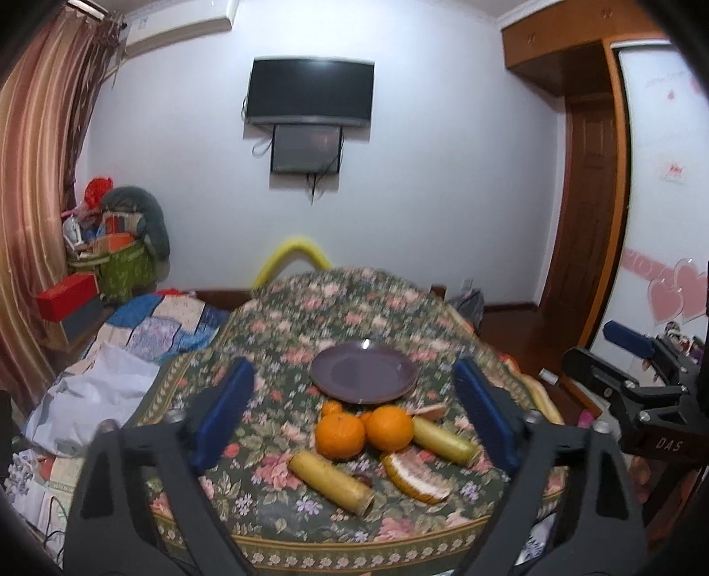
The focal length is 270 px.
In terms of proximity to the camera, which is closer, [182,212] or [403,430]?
[403,430]

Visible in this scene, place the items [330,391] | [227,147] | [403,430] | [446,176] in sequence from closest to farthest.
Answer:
[403,430] < [330,391] < [227,147] < [446,176]

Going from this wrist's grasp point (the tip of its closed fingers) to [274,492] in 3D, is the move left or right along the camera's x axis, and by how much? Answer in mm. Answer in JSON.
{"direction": "left", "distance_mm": 91}

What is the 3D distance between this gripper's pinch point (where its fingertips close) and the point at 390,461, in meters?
0.237

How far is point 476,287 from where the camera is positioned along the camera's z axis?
2012mm

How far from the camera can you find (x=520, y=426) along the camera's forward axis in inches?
2.49

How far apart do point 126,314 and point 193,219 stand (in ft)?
2.904

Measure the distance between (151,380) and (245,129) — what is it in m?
1.436

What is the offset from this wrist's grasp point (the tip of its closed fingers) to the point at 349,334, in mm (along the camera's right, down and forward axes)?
(-13, 81, 511)

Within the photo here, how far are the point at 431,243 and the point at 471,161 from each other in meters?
0.664

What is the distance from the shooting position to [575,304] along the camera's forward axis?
1.650 m

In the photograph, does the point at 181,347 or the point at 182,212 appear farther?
the point at 182,212

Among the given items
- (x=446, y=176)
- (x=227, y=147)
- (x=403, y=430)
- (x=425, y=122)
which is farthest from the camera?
(x=446, y=176)

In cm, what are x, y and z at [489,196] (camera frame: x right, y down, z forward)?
(97.8, -65.0, 174.2)

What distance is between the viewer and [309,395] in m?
0.414

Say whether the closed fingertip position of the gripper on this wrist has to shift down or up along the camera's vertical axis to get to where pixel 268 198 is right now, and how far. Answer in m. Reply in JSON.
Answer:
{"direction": "up", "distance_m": 0.555}

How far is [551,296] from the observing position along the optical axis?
6.352 feet

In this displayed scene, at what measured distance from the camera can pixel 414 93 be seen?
1400 millimetres

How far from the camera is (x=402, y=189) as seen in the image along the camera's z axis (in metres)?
1.630

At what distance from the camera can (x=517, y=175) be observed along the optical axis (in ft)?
5.627

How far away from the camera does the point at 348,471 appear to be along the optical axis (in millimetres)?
279

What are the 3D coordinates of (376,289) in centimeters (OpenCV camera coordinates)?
(6.7, 1.2, 86.2)

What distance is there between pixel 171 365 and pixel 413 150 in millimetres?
1675

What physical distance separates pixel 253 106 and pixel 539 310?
2.734 m

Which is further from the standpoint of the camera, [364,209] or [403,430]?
[364,209]

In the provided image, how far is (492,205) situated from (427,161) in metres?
0.618

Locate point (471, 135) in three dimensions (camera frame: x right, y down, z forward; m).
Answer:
(0.801, -1.036, 1.555)
